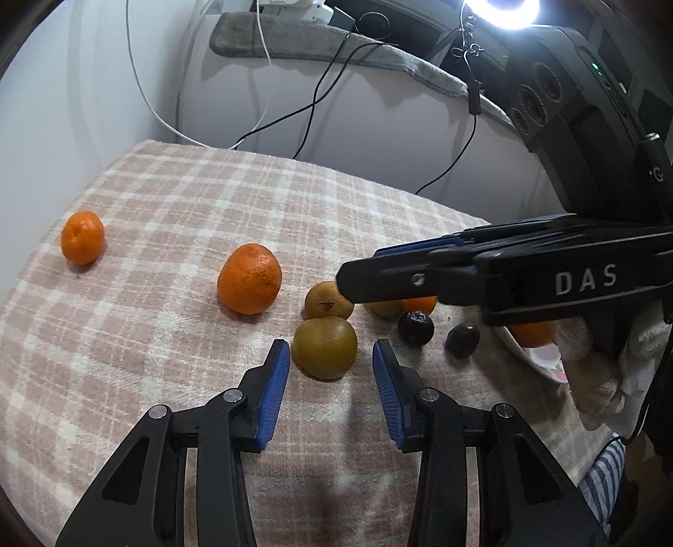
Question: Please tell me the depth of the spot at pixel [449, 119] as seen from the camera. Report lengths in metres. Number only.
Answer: 0.375

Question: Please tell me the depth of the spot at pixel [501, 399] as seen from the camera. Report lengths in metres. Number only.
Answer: 0.152

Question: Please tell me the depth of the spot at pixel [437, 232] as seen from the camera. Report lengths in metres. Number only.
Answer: 0.286

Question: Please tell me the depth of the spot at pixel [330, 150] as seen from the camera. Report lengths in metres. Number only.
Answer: 0.430

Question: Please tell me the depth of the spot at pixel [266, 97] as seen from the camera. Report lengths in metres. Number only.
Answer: 0.342

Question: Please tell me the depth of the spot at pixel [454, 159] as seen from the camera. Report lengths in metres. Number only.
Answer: 0.439

